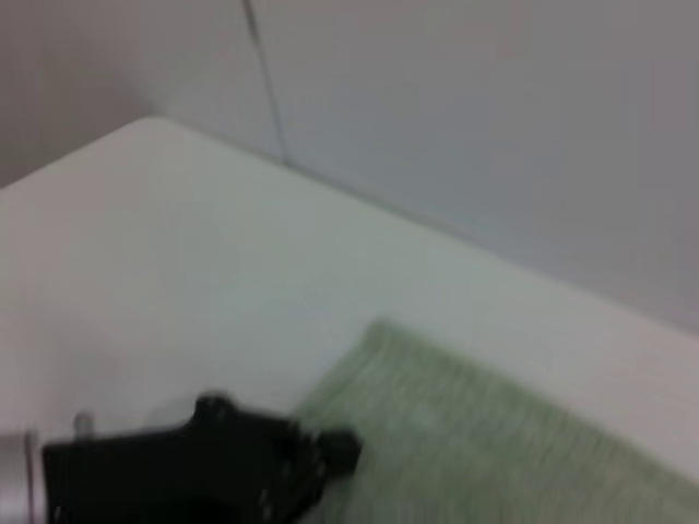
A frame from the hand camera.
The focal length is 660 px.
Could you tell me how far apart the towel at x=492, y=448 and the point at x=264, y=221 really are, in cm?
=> approx 26.4 cm
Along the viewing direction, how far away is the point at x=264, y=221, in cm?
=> I'd estimate 52.3 cm.
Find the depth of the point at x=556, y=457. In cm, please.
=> Roughly 33.3 cm from the viewpoint.
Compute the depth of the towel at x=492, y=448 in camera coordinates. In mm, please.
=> It's 341 mm away.
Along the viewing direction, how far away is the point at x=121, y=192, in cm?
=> Looks like 58.3 cm.
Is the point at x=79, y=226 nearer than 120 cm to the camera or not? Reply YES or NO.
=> YES
